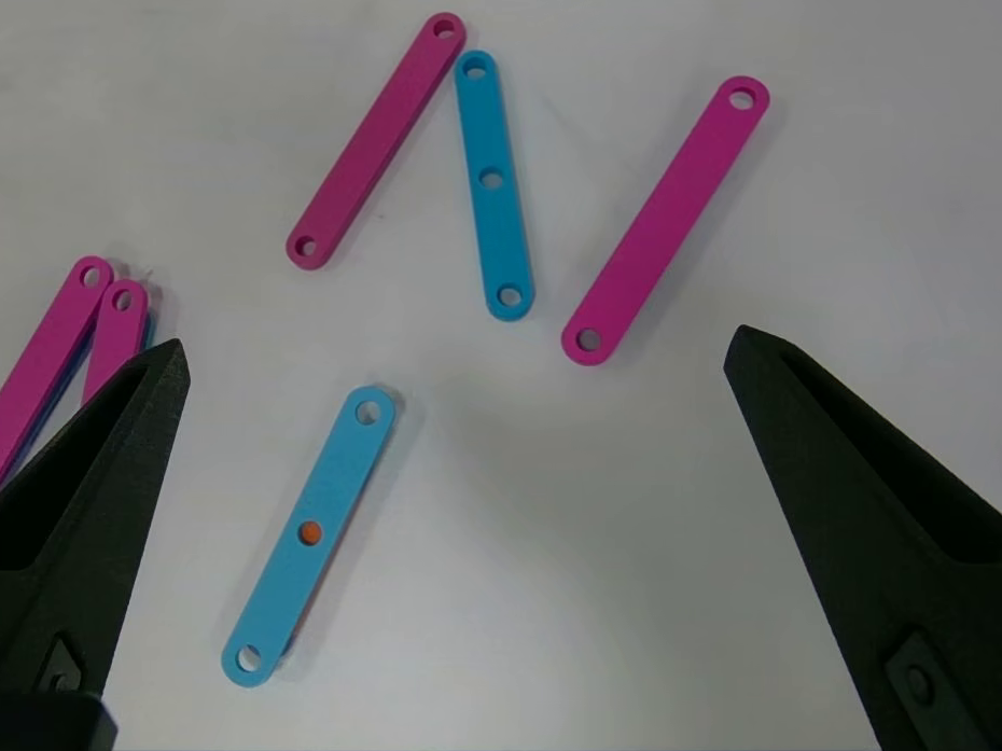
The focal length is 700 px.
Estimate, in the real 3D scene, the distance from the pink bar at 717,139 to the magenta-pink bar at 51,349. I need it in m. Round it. approximately 0.28 m
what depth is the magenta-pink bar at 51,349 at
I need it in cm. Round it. approximately 29 cm
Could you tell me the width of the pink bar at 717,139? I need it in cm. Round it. approximately 2 cm
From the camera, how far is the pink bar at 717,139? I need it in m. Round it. approximately 0.26 m
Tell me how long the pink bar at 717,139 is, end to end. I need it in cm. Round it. approximately 13 cm
